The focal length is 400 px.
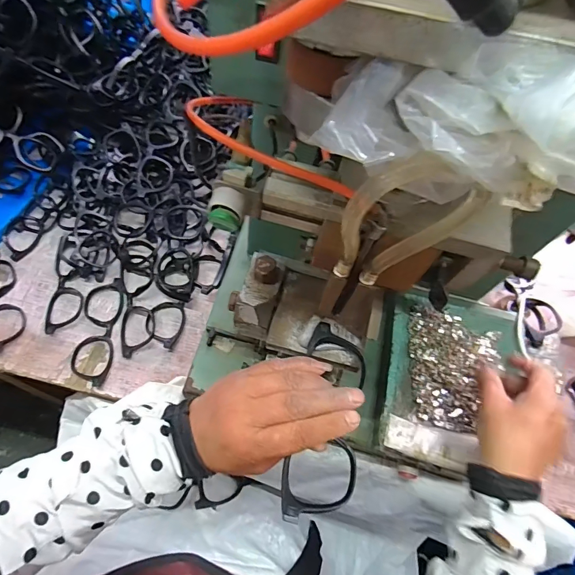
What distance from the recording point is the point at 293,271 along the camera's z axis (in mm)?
350

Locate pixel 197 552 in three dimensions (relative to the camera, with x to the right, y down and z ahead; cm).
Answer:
(-10.4, 30.0, 43.9)

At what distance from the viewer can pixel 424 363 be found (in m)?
0.45

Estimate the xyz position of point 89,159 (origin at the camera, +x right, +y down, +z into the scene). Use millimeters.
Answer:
(-303, -193, 583)

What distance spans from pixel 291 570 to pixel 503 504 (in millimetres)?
255

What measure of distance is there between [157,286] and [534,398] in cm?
43.1

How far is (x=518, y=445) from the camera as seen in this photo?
1.135ft

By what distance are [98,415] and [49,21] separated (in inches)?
21.47

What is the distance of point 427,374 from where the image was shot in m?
0.45

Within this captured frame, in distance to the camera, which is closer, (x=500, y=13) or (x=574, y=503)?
(x=500, y=13)

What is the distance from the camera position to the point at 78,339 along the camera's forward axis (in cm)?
47.9

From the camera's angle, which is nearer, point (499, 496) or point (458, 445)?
point (499, 496)

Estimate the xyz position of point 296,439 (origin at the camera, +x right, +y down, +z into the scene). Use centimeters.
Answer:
(0.4, 10.0, 25.9)

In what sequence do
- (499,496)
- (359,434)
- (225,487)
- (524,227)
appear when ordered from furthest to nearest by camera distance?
(225,487) > (359,434) > (524,227) > (499,496)

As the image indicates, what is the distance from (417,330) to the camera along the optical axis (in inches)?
18.47

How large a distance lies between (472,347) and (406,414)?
0.379 feet

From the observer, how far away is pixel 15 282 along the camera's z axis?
0.51 meters

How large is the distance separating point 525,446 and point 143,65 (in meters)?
0.65

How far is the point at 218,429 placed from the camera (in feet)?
0.89

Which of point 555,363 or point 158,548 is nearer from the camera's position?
point 158,548

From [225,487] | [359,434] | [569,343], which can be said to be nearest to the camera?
[359,434]

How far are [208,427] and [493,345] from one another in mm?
355

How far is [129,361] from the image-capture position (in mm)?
477
